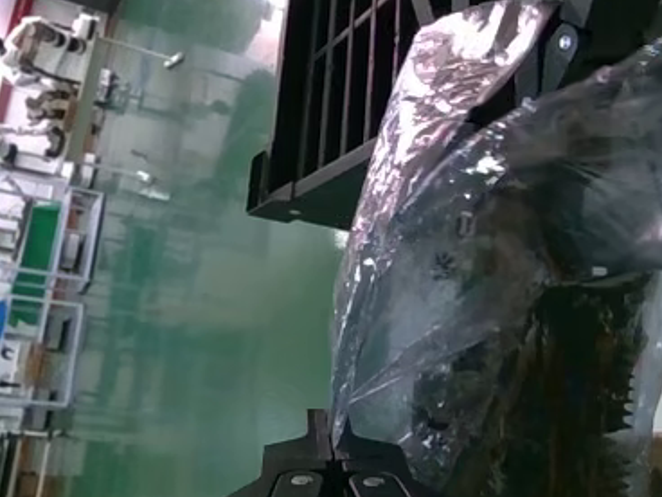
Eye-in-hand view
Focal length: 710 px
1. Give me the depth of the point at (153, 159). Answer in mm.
~5392 mm.
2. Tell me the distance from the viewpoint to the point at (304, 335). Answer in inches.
~104.4 in.
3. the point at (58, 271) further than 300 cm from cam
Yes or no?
Yes.
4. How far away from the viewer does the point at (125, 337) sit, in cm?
~508.7 cm.
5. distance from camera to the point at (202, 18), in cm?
~490.6 cm.
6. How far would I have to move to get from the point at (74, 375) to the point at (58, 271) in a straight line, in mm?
~956 mm.
